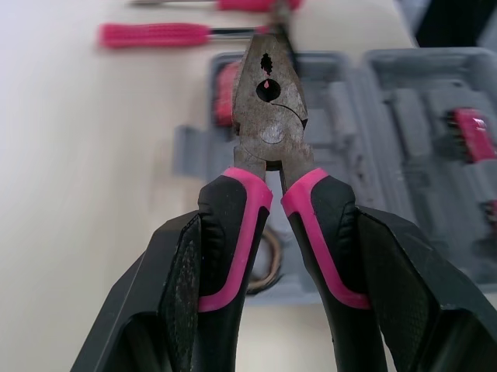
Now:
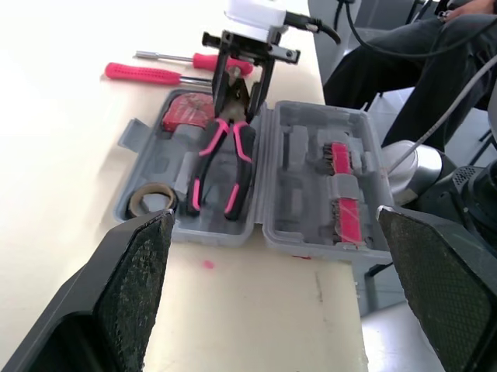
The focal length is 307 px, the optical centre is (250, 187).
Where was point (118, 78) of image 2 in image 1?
[121, 47]
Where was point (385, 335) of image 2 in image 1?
out of view
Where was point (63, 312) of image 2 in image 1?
on the gripper
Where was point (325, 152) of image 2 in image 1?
[449, 125]
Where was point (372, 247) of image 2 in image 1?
out of view
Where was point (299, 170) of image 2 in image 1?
[424, 161]
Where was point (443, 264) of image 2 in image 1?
on the gripper
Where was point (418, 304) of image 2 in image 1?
on the gripper
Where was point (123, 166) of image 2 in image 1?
[181, 192]
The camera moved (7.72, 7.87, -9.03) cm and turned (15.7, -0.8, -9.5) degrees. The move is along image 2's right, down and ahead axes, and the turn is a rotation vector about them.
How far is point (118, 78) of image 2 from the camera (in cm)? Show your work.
In image 1: (121, 47)
Lens distortion: small
With the camera's turn undone = (121, 47) rotated by (-15.7, 0.8, 9.5) degrees = (153, 123)
Shift in y = 123 − 78 = 45 px
Pixels from centre = 123 − 187 = -64 px
Depth = (focal length × move down − pixels from centre × move ahead) / shift = (307 × 7.87 − (-64) × (-9.03)) / 45 = (2416.09 − 577.92) / 45 = 1838.17 / 45 = 40.8 cm
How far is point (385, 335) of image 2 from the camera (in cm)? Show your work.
In image 1: out of view, so can't triangulate
Depth ≈ 31.8 cm
